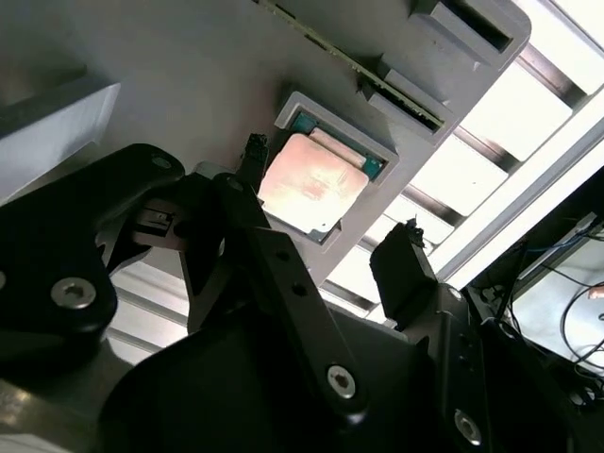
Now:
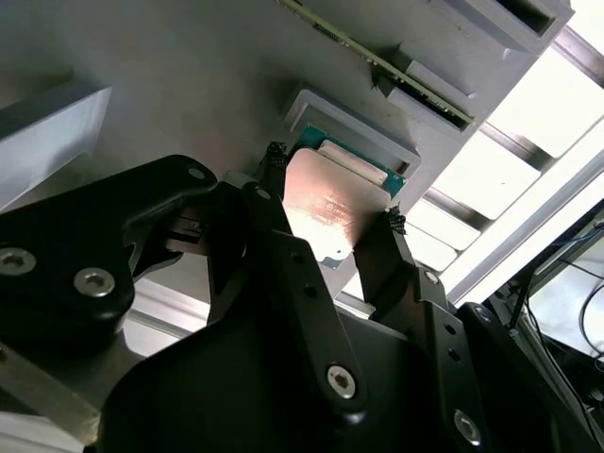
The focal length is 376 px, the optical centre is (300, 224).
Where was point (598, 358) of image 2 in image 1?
[578, 362]
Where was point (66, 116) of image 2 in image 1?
[80, 107]
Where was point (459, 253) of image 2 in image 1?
[435, 246]
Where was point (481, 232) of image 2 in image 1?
[455, 228]
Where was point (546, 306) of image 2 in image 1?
[529, 310]
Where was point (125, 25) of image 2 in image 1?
[136, 27]
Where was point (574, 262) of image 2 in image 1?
[556, 268]
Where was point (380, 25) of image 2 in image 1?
[365, 37]
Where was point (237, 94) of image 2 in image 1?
[235, 94]
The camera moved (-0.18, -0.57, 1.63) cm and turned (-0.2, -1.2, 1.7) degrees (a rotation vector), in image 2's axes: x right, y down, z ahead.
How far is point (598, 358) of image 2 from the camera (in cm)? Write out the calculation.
In image 1: (578, 362)
Lens distortion: small
Corrected for the turn = (578, 362) rotated by (0.2, 1.2, -1.7) degrees = (594, 354)
Shift in x = 594 - 598 = -4 px, too small to triangulate
Depth ≈ 134.4 cm
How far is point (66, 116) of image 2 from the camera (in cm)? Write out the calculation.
In image 1: (80, 107)
Lens distortion: small
Corrected for the turn = (80, 107) rotated by (0.2, 1.2, -1.7) degrees = (87, 113)
Shift in x = 87 - 66 = 21 px
Pixels from centre = 87 - 300 = -213 px
Depth = (focal length * move right - pixels from centre * move ahead) / shift = (376 * (-0.18) - (-213) * 1.63) / 21 = (-67.68 - (-347.19)) / 21 = 279.51 / 21 = 13.3 cm
